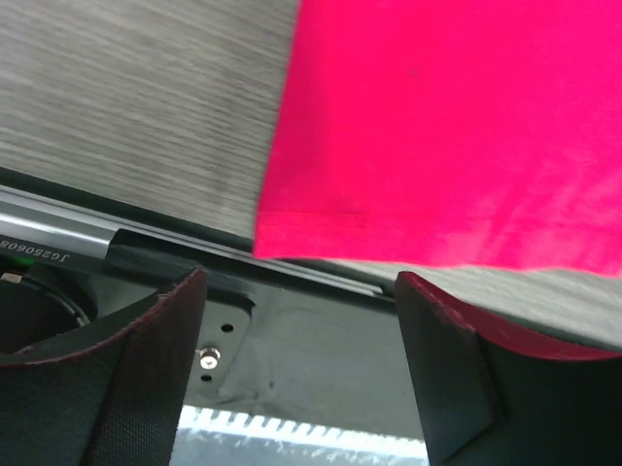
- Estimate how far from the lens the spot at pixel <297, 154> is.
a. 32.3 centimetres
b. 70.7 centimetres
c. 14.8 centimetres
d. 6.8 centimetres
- c. 14.8 centimetres
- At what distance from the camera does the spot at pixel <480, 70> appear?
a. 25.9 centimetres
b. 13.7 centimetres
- b. 13.7 centimetres
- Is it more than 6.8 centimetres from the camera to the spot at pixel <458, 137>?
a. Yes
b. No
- a. Yes
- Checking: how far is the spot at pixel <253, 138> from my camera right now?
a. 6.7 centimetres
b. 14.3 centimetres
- b. 14.3 centimetres
